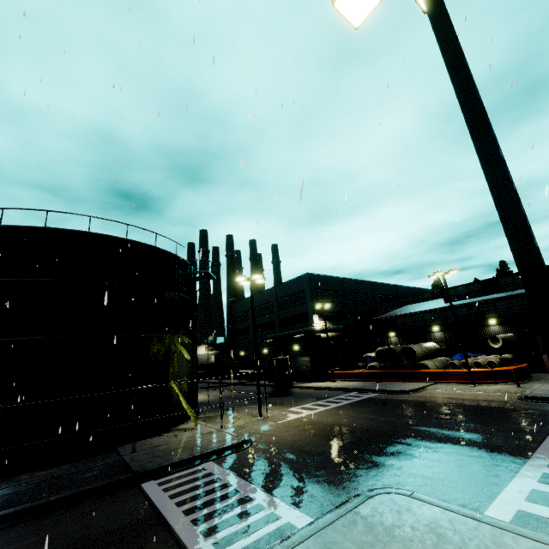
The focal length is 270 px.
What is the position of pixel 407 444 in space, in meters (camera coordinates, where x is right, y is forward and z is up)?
(5.70, 11.81, -7.33)

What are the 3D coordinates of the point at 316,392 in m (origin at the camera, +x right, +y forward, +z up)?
(4.45, 28.78, -12.37)

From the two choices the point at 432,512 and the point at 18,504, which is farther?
the point at 18,504

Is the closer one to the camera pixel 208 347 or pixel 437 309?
pixel 437 309

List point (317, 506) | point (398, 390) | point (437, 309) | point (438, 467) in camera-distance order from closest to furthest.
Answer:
point (317, 506) → point (438, 467) → point (398, 390) → point (437, 309)

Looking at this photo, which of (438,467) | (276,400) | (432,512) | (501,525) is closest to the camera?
(501,525)

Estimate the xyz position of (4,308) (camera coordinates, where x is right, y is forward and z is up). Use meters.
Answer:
(-13.71, 13.95, -1.72)

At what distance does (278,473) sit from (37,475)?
10.8 m

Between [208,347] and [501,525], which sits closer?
[501,525]

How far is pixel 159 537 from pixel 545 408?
1962 cm

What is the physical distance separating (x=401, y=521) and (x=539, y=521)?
10.4 feet

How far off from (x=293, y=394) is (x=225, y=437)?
51.7 feet

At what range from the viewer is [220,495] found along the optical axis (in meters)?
8.98

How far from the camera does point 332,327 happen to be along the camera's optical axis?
126 ft

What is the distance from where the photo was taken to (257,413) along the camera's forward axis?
66.9 ft

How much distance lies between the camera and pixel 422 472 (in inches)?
364

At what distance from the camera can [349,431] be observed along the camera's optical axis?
14516mm

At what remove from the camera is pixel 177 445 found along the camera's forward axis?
13.9 metres

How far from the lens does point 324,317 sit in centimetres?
3712

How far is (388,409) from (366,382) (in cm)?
1452

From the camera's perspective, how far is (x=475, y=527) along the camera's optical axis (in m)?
5.96

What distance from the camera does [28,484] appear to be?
11.2 metres

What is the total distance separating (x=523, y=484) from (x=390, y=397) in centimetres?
1510
